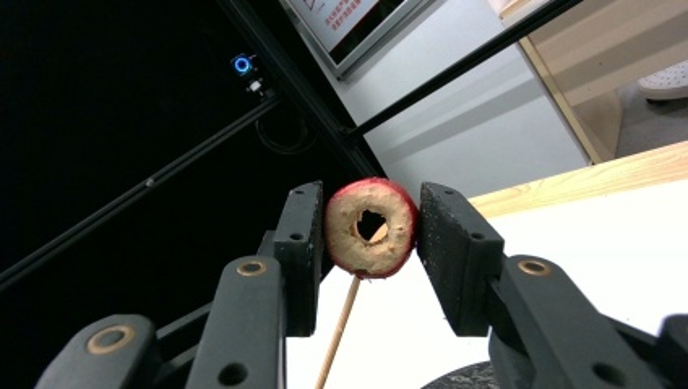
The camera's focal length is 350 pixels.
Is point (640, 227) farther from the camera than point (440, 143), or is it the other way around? point (440, 143)
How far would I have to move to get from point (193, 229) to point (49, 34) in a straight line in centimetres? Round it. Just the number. 78
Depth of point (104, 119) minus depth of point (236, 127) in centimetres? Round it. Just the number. -27
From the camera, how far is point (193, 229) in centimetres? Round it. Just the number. 129
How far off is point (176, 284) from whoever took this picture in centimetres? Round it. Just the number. 122
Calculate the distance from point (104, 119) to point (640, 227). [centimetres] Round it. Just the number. 141
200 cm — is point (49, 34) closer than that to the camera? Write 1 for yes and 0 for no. 1
